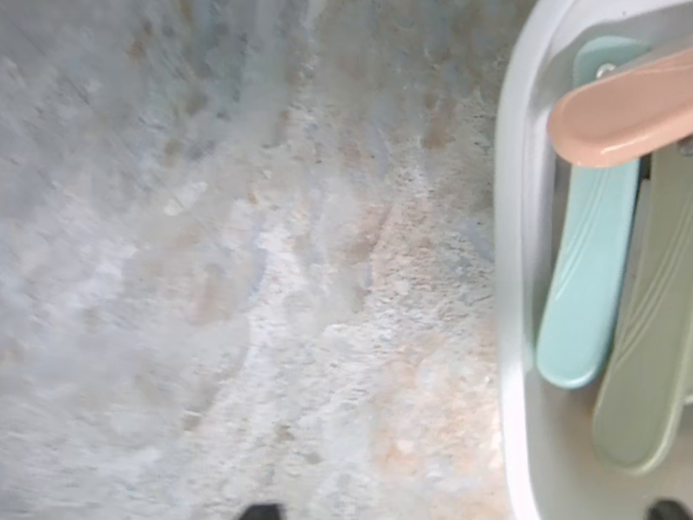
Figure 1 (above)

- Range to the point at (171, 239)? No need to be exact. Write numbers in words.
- Twenty-two centimetres
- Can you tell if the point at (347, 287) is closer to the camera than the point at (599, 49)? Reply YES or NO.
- NO
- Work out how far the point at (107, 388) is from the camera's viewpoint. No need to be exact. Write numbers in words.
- Twenty-four centimetres
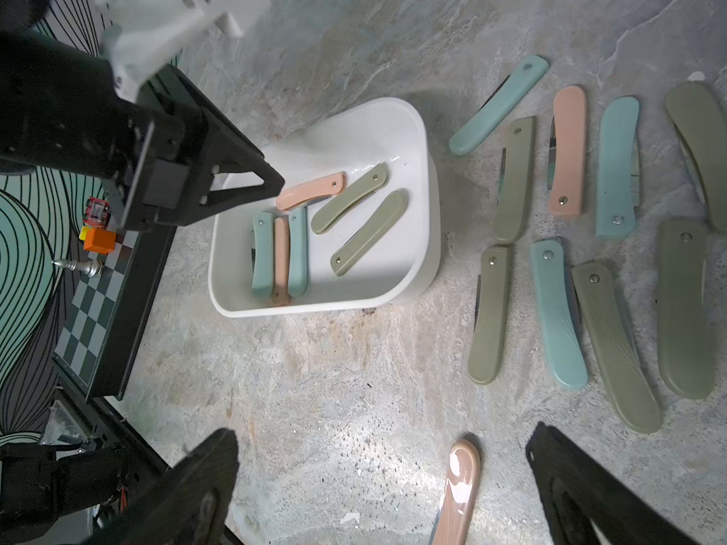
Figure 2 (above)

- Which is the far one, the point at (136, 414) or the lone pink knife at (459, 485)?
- The point at (136, 414)
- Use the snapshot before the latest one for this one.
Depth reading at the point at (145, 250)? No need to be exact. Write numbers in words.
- Twenty-two centimetres
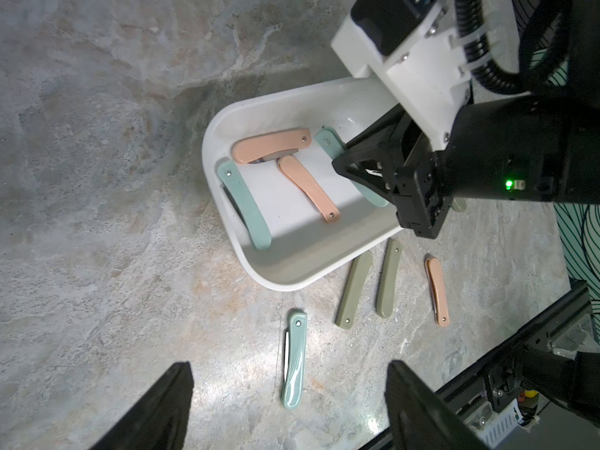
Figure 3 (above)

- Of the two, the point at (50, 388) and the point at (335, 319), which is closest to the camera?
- The point at (50, 388)
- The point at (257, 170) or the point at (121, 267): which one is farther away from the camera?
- The point at (257, 170)
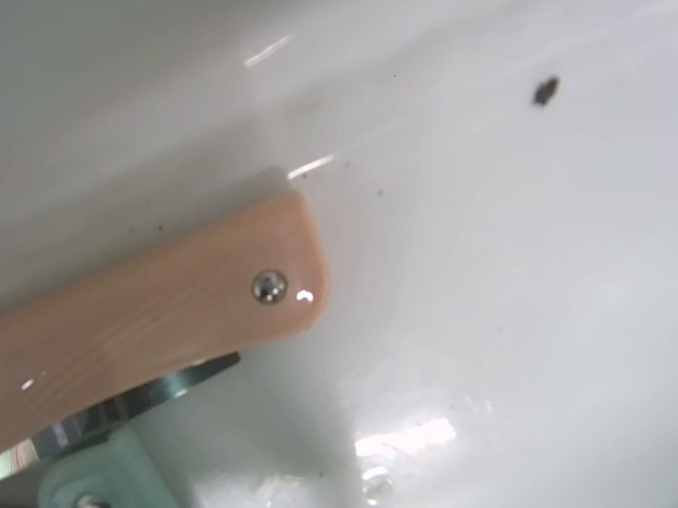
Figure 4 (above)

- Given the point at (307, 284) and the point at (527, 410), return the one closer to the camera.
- The point at (307, 284)
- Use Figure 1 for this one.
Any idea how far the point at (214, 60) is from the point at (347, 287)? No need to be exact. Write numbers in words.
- Eight centimetres
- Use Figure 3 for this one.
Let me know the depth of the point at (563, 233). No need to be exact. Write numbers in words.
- Sixty-one centimetres
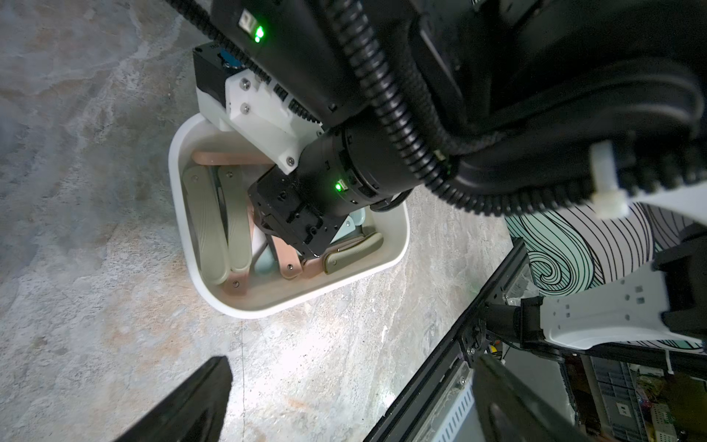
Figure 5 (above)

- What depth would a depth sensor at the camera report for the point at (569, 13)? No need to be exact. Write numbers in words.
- Seven centimetres
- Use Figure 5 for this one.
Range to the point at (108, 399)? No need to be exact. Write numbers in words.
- Nineteen centimetres
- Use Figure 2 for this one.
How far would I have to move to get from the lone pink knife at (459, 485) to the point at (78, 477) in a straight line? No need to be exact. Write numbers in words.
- Forty-five centimetres
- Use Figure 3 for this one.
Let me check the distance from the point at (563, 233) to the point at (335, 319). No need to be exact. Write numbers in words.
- Sixty-four centimetres
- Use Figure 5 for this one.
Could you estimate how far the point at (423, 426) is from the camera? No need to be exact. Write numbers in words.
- Thirty-six centimetres
